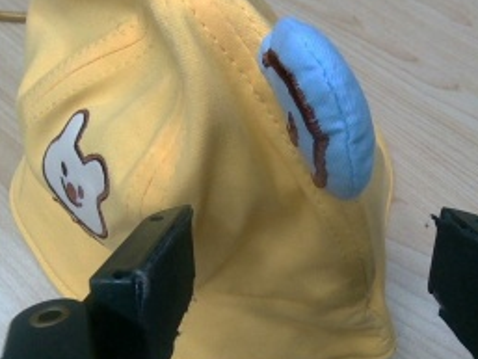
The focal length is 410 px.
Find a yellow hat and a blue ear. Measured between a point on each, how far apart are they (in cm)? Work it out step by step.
Yellow hat: pixel (192, 106), depth ~ 11.0 cm
Blue ear: pixel (304, 67), depth ~ 8.1 cm
Gap in the image plane ~ 2.8 cm
Depth gap = 11.0 - 8.1 = 2.9 cm
Straight-line distance = sqrt(gap in the image plane**2 + depth gap**2) = sqrt(2.8**2 + 2.9**2) = 4.0 cm
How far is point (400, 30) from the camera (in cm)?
28.3
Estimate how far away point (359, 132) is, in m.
0.083
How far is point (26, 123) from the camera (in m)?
0.155
